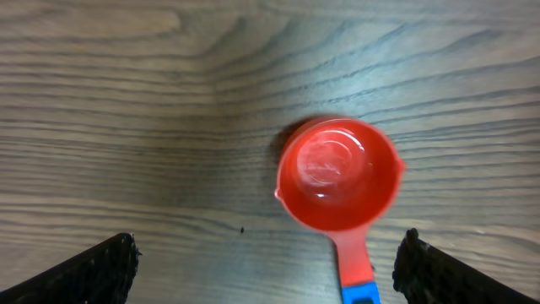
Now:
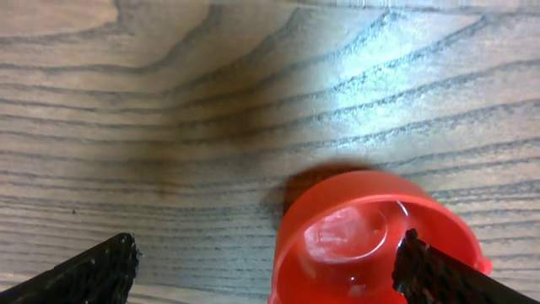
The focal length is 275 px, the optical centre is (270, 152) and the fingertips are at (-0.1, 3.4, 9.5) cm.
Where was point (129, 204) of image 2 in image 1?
[179, 148]
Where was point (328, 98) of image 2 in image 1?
[311, 74]
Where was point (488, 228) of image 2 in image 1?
[417, 160]
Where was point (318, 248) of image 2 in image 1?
[306, 175]
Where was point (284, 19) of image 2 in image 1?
[283, 26]
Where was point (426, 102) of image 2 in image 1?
[373, 77]
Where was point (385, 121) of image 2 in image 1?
[348, 89]
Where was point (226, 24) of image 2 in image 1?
[248, 29]
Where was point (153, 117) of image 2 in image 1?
[199, 88]
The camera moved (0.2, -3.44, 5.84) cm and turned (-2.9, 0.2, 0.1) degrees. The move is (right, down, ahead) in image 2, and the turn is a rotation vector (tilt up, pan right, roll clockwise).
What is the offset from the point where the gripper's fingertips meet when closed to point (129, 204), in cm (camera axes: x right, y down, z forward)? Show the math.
Match in image 1: (179, 148)
Lens distortion: small
With the camera's turn undone = (179, 148) rotated by (2.9, -0.2, -0.1) degrees = (178, 134)
Disparity in y = 134 - 204 = -70 px
Pixels from centre = 134 - 152 = -18 px
Depth = (focal length · move down - pixels from centre · move ahead) / disparity = (275 · (-3.44) - (-18) · 5.84) / (-70) = (-946 - (-105.12)) / (-70) = -840.88 / (-70) = 12.0 cm
Right of the camera = (x - centre x) · depth / focal length = (129 - 270) · 12.0 / 275 = -6.2 cm
Down from the camera = (y - centre y) · depth / focal length = (204 - 152) · 12.0 / 275 = 2.3 cm
From the fingertips = (right, down, depth) - fingertips = (-6.2, 2.3, 12.0) - (-0.1, 3.4, 9.5) = (-6.1, -1.1, 2.5) cm
If I closed now, would that point be between the fingertips? no
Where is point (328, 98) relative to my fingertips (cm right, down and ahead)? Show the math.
Match in image 1: (311, 74)
Lens distortion: small
With the camera's turn undone = (311, 74) rotated by (2.9, -0.2, -0.1) degrees = (311, 59)
Disparity in y = 59 - 98 = -39 px
Pixels from centre = 59 - 152 = -93 px
Depth = (focal length · move down - pixels from centre · move ahead) / disparity = (275 · (-3.44) - (-93) · 5.84) / (-39) = (-946 - (-543.12)) / (-39) = -402.88 / (-39) = 10.3 cm
Right of the camera = (x - centre x) · depth / focal length = (328 - 270) · 10.3 / 275 = 2.2 cm
Down from the camera = (y - centre y) · depth / focal length = (98 - 152) · 10.3 / 275 = -2.0 cm
From the fingertips = (right, down, depth) - fingertips = (2.2, -2.0, 10.3) - (-0.1, 3.4, 9.5) = (2.3, -5.4, 0.8) cm
If I closed now, would that point be between the fingertips? no
